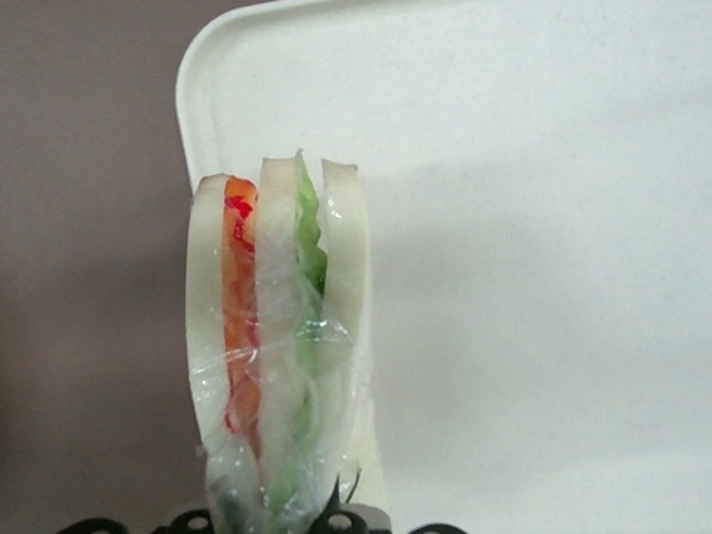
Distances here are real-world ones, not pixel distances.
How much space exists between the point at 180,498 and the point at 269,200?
20.8 cm

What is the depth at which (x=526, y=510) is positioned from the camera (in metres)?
0.27

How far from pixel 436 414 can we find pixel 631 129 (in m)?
0.14

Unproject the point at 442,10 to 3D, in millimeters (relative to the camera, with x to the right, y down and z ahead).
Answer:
(32, -97, 221)

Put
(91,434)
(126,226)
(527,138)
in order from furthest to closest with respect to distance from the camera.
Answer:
(91,434) → (126,226) → (527,138)

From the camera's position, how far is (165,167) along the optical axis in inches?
9.75

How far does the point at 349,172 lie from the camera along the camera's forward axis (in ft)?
0.56

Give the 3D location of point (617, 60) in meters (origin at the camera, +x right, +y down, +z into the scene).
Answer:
(0.097, -0.077, 0.218)

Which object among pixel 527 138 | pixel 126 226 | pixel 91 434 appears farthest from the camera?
pixel 91 434

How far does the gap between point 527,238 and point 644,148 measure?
54mm

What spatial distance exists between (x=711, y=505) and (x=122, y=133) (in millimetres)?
313

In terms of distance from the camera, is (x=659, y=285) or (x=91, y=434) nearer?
(x=659, y=285)

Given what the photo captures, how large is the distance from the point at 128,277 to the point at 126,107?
0.251ft

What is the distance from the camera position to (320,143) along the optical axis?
9.29 inches

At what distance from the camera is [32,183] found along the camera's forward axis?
0.26 m

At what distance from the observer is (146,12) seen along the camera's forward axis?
234 millimetres

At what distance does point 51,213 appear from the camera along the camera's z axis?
25.8 cm

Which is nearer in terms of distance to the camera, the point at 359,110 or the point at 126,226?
the point at 359,110

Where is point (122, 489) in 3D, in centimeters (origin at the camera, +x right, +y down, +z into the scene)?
(-12.6, 12.0, 29.0)

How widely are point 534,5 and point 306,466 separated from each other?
0.19 m

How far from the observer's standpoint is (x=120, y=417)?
28.0 centimetres

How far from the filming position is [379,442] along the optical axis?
0.26 m
